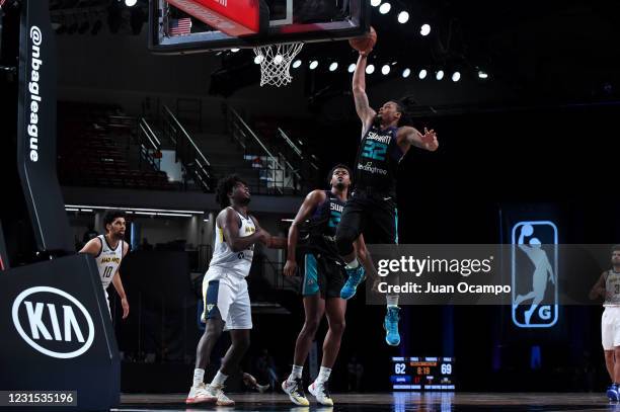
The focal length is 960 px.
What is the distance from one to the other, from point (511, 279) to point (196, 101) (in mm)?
11476

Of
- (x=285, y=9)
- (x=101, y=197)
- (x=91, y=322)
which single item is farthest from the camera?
(x=101, y=197)

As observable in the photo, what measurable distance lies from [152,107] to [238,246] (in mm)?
19175

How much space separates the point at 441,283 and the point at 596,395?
606 cm

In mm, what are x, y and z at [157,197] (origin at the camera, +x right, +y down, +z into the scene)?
(-3717, -198, 23500)

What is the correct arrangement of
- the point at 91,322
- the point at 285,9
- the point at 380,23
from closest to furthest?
the point at 91,322 → the point at 285,9 → the point at 380,23

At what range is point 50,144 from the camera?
6.70 metres

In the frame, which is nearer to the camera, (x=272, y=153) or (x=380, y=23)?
(x=380, y=23)

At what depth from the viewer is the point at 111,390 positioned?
613 centimetres

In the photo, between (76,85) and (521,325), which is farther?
(76,85)

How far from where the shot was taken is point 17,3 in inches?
264

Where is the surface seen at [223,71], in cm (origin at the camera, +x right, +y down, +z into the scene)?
(-211, -329, 2352)

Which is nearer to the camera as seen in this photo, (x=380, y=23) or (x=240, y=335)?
(x=240, y=335)

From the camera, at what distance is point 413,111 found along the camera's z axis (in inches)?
790

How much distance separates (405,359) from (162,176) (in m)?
7.99

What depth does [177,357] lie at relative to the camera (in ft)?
57.0

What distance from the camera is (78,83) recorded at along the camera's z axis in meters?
26.4

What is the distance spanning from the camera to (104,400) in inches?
240

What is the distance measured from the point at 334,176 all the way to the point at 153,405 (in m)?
2.68

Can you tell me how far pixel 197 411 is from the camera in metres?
7.19

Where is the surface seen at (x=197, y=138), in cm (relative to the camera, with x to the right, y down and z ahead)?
(-307, -185, 2623)

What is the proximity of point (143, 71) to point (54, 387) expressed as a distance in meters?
21.9

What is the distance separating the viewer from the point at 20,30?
6578mm
